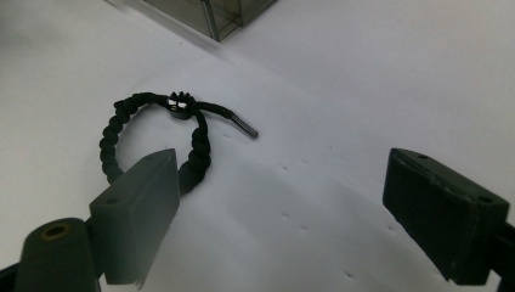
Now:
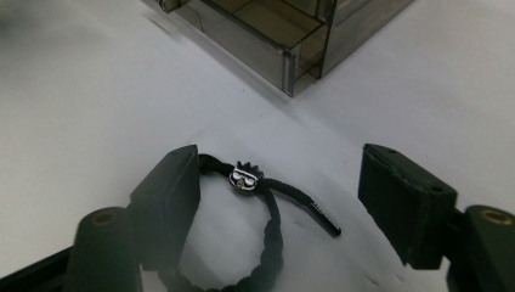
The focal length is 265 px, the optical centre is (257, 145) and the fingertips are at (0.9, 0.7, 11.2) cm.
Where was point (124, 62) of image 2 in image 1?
[77, 34]
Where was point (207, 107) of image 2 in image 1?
[149, 59]
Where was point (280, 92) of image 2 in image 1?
[212, 41]
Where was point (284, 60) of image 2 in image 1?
[204, 7]
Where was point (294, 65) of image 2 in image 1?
[212, 11]
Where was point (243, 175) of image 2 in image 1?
[176, 101]
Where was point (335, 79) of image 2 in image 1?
[258, 26]
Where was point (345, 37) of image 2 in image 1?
out of view
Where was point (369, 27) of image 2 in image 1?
out of view
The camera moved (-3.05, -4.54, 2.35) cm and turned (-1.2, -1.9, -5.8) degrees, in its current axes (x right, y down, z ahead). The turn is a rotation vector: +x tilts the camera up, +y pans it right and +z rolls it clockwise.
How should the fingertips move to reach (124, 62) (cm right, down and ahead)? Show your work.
Same point in image 1: (77, 34)
Lens distortion: small
Corrected for the turn = (77, 34) rotated by (1.2, 1.9, 5.8) degrees = (100, 13)
Parallax in y = 13 - 62 = -49 px
Pixels from centre = 13 - 145 = -132 px
Depth = (focal length * move down - pixels from centre * move ahead) / parallax = (265 * (-4.54) - (-132) * 2.35) / (-49) = (-1203.1 - (-310.2)) / (-49) = -892.9 / (-49) = 18.2 cm
Right of the camera = (x - centre x) * depth / focal length = (124 - 257) * 18.2 / 265 = -9.1 cm
Down from the camera = (y - centre y) * depth / focal length = (62 - 145) * 18.2 / 265 = -5.7 cm
From the fingertips = (right, down, depth) - fingertips = (-9.1, -5.7, 18.2) - (0.9, 0.7, 11.2) = (-10.0, -6.4, 7.0) cm
If I closed now, would that point be between the fingertips? no
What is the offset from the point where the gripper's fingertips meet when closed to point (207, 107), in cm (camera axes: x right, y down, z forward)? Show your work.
Same point in image 1: (149, 59)
Lens distortion: small
Corrected for the turn = (149, 59) rotated by (1.2, 1.9, 5.8) degrees = (168, 44)
Parallax in y = 44 - 107 = -63 px
Pixels from centre = 44 - 145 = -101 px
Depth = (focal length * move down - pixels from centre * move ahead) / parallax = (265 * (-4.54) - (-101) * 2.35) / (-63) = (-1203.1 - (-237.35)) / (-63) = -965.75 / (-63) = 15.3 cm
Right of the camera = (x - centre x) * depth / focal length = (207 - 257) * 15.3 / 265 = -2.9 cm
Down from the camera = (y - centre y) * depth / focal length = (107 - 145) * 15.3 / 265 = -2.2 cm
From the fingertips = (right, down, depth) - fingertips = (-2.9, -2.2, 15.3) - (0.9, 0.7, 11.2) = (-3.8, -2.9, 4.1) cm
If I closed now, would that point be between the fingertips? no
